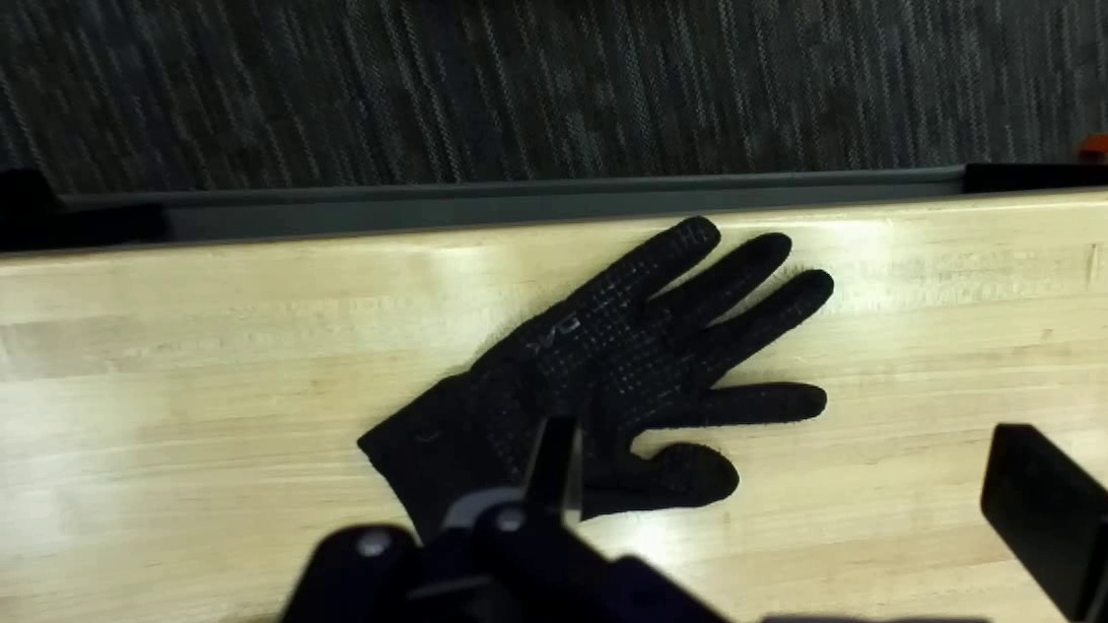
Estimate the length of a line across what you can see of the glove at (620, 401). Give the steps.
Physical span ≈ 12.1 cm
Edge pixels: (556, 305), (691, 505)
Span in the image = sqrt((691 - 556)^2 + (505 - 305)^2) = 241 px
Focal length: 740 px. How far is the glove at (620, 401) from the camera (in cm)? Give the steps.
Distance from the camera = focal length * physical span / span in the image = 740 * 12.1 / 241 = 37.2 cm
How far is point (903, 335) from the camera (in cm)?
38.4
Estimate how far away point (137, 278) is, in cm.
32.6
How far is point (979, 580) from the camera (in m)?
0.435
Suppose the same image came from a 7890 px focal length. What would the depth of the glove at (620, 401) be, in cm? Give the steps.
Distance from the camera = focal length * physical span / span in the image = 7890 * 12.1 / 241 = 396.1 cm
